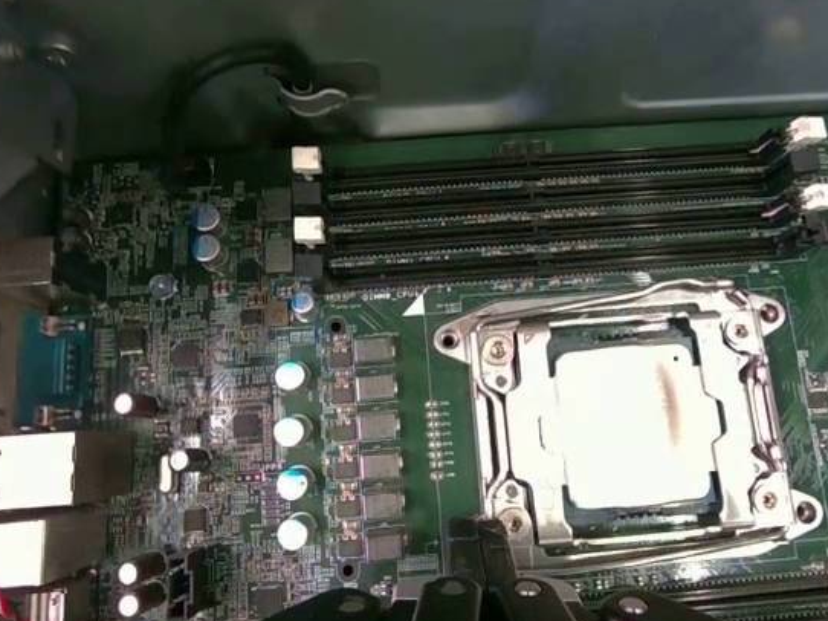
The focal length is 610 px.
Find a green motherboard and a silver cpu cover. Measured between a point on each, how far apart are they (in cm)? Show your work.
Green motherboard: at (202, 346), depth ≈ 17.2 cm
Silver cpu cover: at (630, 441), depth ≈ 16.1 cm
Offset in the image plane ≈ 12.1 cm
Depth offset = 17.2 - 16.1 = 1.1 cm
Straight-line distance = √(offset in the image plane² + depth offset²) = √(12.1² + 1.1²) = 12.1 cm
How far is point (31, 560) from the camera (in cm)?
13.4
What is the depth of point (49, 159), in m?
0.14
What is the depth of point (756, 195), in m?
0.18
